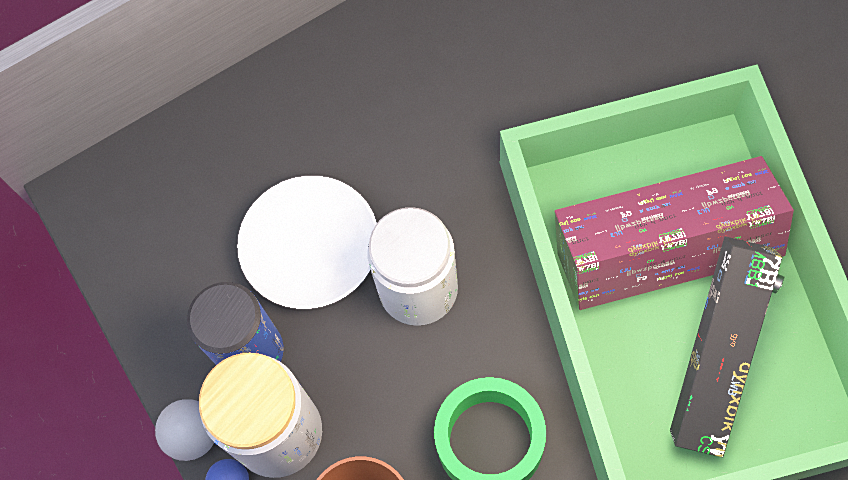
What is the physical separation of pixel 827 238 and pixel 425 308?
1.227 feet

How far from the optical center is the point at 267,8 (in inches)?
45.87

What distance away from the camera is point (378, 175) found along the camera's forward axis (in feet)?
3.798

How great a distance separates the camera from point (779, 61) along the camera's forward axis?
1.176 metres

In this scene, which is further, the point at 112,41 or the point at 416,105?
the point at 416,105

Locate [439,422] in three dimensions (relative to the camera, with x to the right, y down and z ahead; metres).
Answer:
(0.014, 0.165, 1.015)

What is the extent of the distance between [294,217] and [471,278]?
0.628 ft

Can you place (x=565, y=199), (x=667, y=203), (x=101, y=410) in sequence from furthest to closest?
1. (x=101, y=410)
2. (x=565, y=199)
3. (x=667, y=203)

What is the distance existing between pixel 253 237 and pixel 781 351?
1.724ft

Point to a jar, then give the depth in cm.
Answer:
[260,415], 92.5 cm

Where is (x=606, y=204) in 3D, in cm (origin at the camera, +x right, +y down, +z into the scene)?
(17.1, -3.3, 105.2)

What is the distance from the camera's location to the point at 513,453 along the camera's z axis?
3.443 feet

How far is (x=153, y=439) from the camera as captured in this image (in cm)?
175.1

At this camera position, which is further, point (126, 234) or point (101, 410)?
point (101, 410)

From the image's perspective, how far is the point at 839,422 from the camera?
3.406 ft

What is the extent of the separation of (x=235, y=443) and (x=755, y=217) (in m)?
0.503

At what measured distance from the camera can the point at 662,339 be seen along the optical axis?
1.076 meters

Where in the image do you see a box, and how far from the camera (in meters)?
[724, 346], 0.980 meters

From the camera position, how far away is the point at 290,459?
39.30 inches
